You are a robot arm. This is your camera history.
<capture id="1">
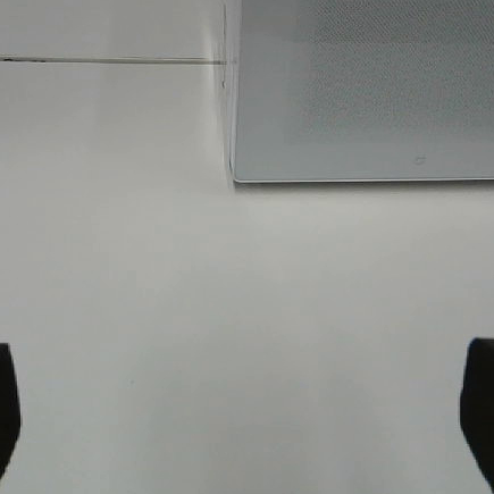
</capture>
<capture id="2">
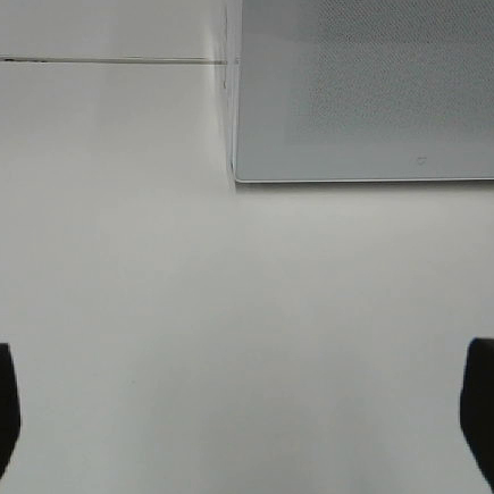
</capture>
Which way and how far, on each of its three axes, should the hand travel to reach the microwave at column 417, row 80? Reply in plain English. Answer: That's 14.4 centimeters right, 2.9 centimeters up and 36.1 centimeters forward.
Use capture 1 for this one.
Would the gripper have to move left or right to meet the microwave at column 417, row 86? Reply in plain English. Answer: Easy: right.
